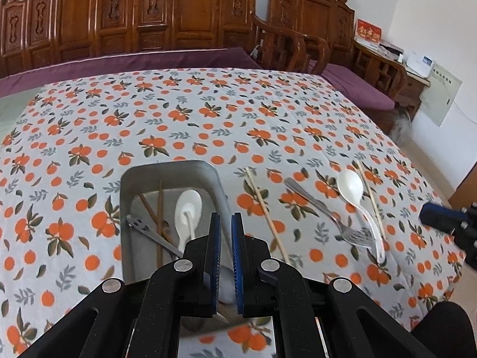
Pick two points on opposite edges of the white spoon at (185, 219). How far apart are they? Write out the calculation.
Real size ≈ 3.2 cm
Opposite edges: (174, 218), (199, 222)
Size in the image = sqrt((199 - 174)^2 + (222 - 218)^2) = 25 px
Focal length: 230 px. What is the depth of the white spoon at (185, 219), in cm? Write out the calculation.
Distance from the camera = focal length * real size / size in the image = 230 * 3.2 / 25 = 29.4 cm
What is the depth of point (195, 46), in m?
1.205
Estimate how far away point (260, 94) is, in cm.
60.0
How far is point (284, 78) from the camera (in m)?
0.719
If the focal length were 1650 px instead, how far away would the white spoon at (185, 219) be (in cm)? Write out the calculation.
Distance from the camera = focal length * real size / size in the image = 1650 * 3.2 / 25 = 211.2 cm
